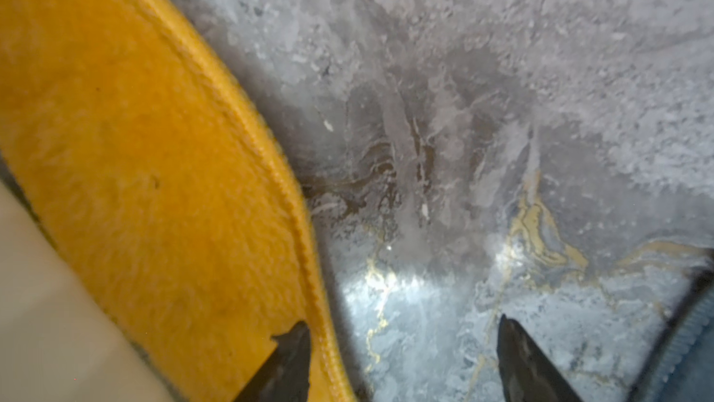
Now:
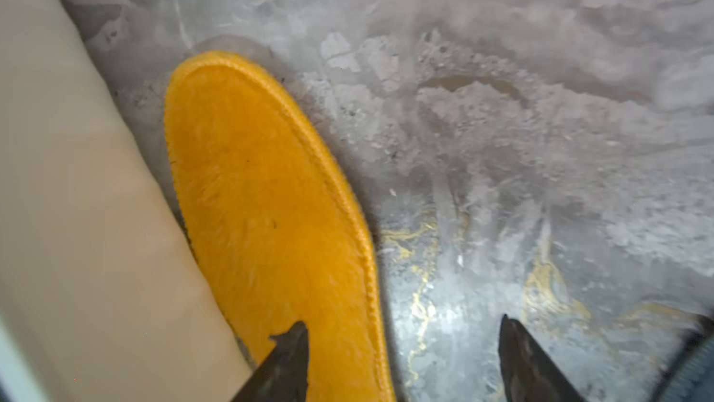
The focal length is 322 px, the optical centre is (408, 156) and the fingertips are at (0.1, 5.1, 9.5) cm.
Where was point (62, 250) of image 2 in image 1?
out of view
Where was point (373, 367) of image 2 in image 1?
[318, 358]
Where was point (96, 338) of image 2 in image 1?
out of view
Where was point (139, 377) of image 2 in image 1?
out of view
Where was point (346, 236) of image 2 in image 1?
[262, 189]
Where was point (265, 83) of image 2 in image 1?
out of view
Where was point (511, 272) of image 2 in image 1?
[490, 219]
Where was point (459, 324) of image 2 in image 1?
[428, 291]
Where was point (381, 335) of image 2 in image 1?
[327, 316]
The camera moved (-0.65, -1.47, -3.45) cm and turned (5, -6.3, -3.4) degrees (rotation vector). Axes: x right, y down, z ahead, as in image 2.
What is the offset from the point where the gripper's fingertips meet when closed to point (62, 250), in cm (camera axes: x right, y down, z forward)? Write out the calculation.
Same point in image 1: out of view, so can't triangulate
Estimated depth ≈ 9.1 cm
Right of the camera ≈ -9.8 cm
Down from the camera ≈ 2.5 cm
Offset = (right, down, depth) − fingertips = (-9.8, 2.5, 9.1) − (0.1, 5.1, 9.5) = (-9.9, -2.6, -0.4) cm
If I closed now, would that point be between the fingertips? no
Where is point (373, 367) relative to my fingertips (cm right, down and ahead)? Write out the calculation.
Same point in image 1: (318, 358)
Lens distortion: small
Without the rotation = (318, 358) rotated by (-5, 6.3, 3.4) degrees = (338, 388)
Shift in x = 338 − 373 = -35 px
Pixels from centre = 338 − 408 = -70 px
Depth = (focal length × move right − pixels from centre × move ahead) / shift = (322 × (-0.65) − (-70) × (-3.45)) / (-35) = (-209.3 − 241.5) / (-35) = -450.8 / (-35) = 12.9 cm
Right of the camera ≈ -1.4 cm
Down from the camera ≈ 7.9 cm
Offset = (right, down, depth) − fingertips = (-1.4, 7.9, 12.9) − (0.1, 5.1, 9.5) = (-1.5, 2.8, 3.4) cm
If I closed now, would that point be between the fingertips? no
